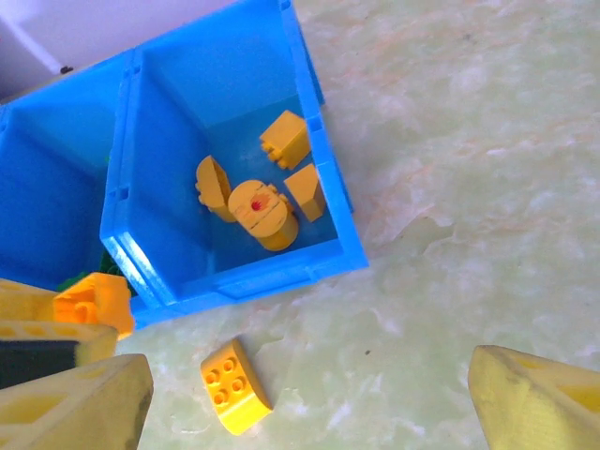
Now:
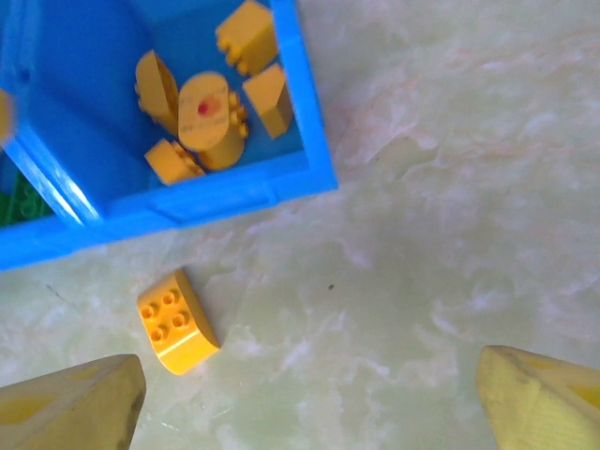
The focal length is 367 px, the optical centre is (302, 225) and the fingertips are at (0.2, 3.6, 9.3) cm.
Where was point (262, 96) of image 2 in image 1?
[300, 190]
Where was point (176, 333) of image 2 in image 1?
[235, 397]
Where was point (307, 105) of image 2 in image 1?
[337, 200]
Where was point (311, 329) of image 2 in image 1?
[352, 391]
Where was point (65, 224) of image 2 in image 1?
[146, 305]
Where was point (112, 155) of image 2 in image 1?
[181, 244]
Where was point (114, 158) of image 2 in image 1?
[183, 247]
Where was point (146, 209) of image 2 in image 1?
[210, 290]
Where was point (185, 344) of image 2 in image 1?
[242, 406]
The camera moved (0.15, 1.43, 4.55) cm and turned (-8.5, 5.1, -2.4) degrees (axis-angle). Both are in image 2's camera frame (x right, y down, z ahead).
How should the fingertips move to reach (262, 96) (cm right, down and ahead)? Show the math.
Same point in image 1: (300, 190)
Lens distortion: small
Without the rotation = (300, 190) rotated by (8.5, -5.1, 2.4) degrees = (269, 133)
Parallax in y = 133 - 96 = 37 px
Pixels from centre = 133 - 225 = -92 px
Depth = (focal length * move down - pixels from centre * move ahead) / parallax = (367 * 1.43 - (-92) * 4.55) / 37 = (524.81 - (-418.6)) / 37 = 943.41 / 37 = 25.5 cm
Right of the camera = (x - centre x) * depth / focal length = (262 - 302) * 25.5 / 367 = -2.8 cm
Down from the camera = (y - centre y) * depth / focal length = (96 - 225) * 25.5 / 367 = -9.0 cm
Offset = (right, down, depth) - fingertips = (-2.8, -9.0, 25.5) - (0.2, 3.6, 9.3) = (-3.0, -12.6, 16.2) cm
Would the fingertips close on that exact spot? no
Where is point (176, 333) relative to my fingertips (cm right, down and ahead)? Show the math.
Same point in image 1: (235, 397)
Lens distortion: small
Without the rotation = (235, 397) rotated by (8.5, -5.1, 2.4) degrees = (199, 334)
Parallax in x = 199 - 176 = 23 px
Pixels from centre = 199 - 302 = -103 px
Depth = (focal length * move right - pixels from centre * move ahead) / parallax = (367 * 0.15 - (-103) * 4.55) / 23 = (55.05 - (-468.65)) / 23 = 523.7 / 23 = 22.8 cm
Right of the camera = (x - centre x) * depth / focal length = (176 - 302) * 22.8 / 367 = -7.8 cm
Down from the camera = (y - centre y) * depth / focal length = (333 - 225) * 22.8 / 367 = 6.7 cm
Offset = (right, down, depth) - fingertips = (-7.8, 6.7, 22.8) - (0.2, 3.6, 9.3) = (-8.0, 3.1, 13.5) cm
Would the fingertips close on that exact spot? no
